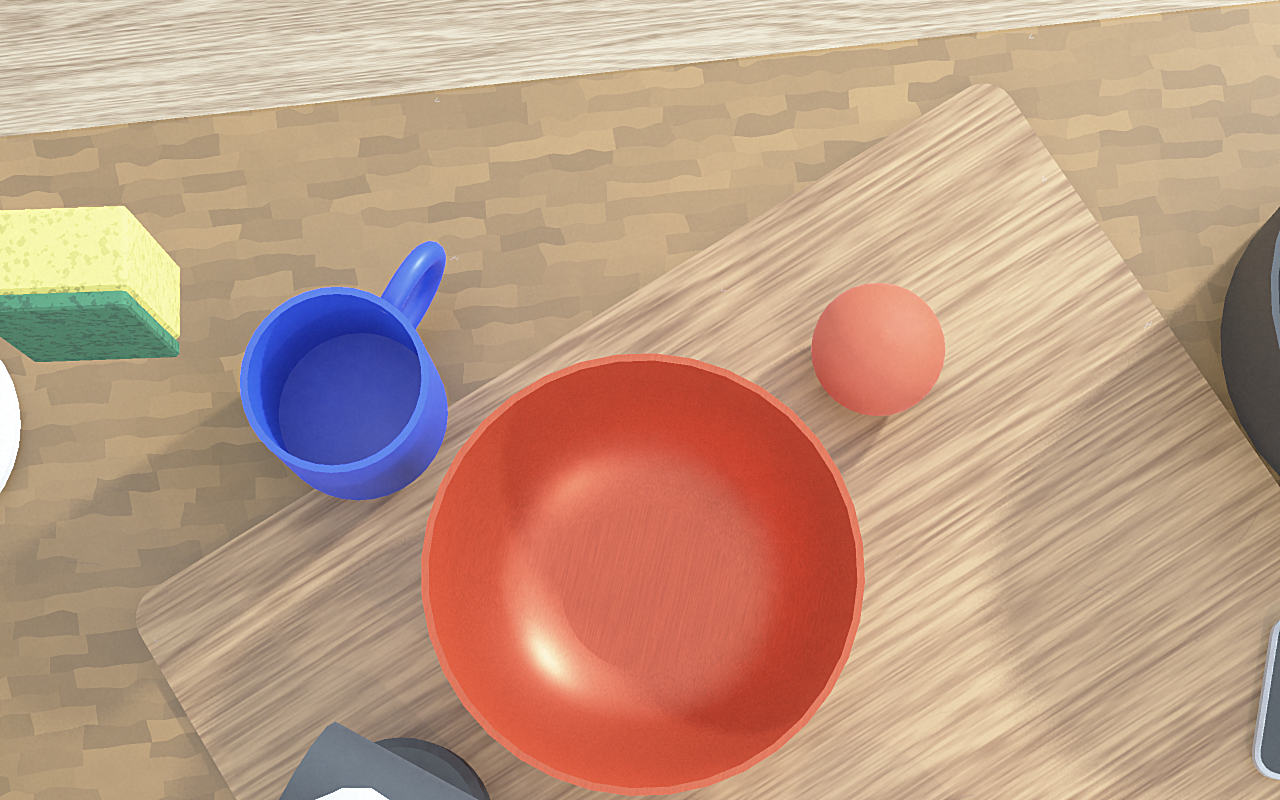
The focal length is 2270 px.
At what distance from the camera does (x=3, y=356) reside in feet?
3.286

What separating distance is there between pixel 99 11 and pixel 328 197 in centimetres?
102.7

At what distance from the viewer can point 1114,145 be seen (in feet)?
3.321

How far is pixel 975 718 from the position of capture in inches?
37.96

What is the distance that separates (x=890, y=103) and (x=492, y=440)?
9.60 inches

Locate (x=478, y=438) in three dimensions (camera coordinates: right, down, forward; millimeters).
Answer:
(-65, 16, 918)

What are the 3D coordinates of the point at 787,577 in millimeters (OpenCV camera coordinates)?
(62, 75, 959)

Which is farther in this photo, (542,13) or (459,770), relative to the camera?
(542,13)

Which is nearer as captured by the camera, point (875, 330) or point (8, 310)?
point (8, 310)

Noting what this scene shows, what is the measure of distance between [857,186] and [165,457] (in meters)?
0.327

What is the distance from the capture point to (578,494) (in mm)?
976

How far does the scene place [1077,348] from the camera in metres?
0.993

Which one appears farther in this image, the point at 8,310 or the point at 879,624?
the point at 879,624

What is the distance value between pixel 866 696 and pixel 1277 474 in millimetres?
204

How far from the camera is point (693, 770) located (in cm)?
91.2

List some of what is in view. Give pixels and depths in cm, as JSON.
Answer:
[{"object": "bowl", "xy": [642, 574], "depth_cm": 97.3}, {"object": "ball", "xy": [878, 349], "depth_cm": 93.7}]

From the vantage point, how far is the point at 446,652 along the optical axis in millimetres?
907

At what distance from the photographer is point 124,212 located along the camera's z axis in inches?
31.05
